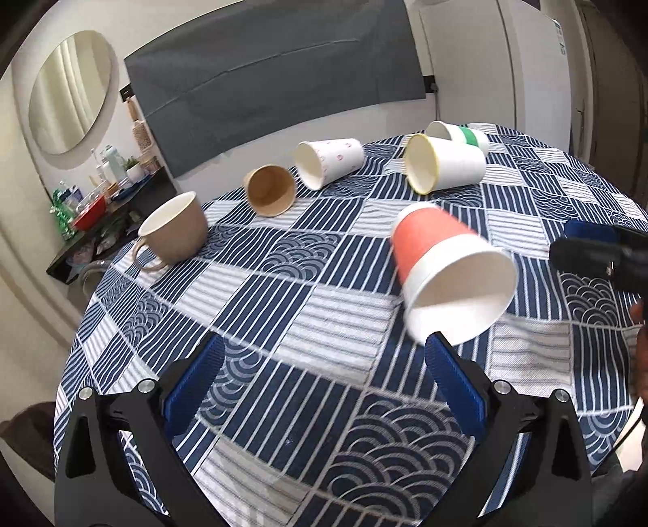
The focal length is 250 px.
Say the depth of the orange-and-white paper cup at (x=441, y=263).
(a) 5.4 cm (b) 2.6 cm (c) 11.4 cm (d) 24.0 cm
(c) 11.4 cm
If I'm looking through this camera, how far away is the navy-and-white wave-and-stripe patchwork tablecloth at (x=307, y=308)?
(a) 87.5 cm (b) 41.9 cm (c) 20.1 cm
(c) 20.1 cm
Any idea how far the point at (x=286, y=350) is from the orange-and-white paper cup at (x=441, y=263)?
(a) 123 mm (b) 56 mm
(a) 123 mm
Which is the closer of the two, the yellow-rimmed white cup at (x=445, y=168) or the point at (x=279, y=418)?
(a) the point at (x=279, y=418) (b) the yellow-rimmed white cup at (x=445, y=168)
(a) the point at (x=279, y=418)
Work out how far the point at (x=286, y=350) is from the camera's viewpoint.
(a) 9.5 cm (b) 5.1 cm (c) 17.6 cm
(c) 17.6 cm
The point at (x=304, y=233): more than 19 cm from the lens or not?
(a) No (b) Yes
(b) Yes
